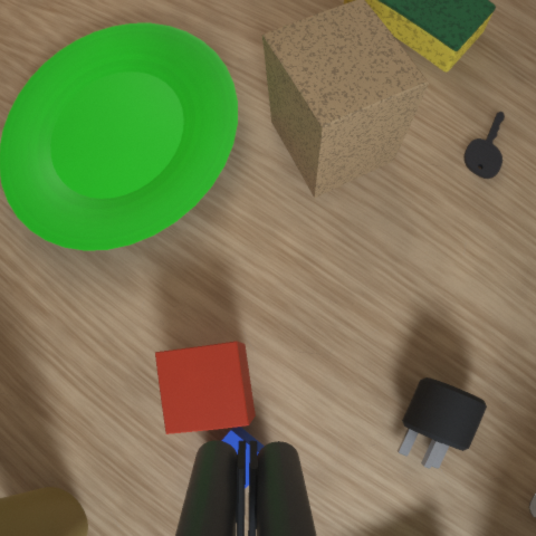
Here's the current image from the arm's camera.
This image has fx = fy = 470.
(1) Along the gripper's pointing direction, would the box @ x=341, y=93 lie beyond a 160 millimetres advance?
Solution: no
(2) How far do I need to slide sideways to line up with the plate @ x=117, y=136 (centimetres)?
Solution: 9.4 centimetres left
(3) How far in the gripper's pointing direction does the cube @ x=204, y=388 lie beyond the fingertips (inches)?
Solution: about 4.7 inches
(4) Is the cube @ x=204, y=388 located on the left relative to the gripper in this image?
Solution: yes
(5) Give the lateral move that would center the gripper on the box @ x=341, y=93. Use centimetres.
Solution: 4.3 centimetres right
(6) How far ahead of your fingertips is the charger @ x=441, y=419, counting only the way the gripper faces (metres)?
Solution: about 0.108 metres
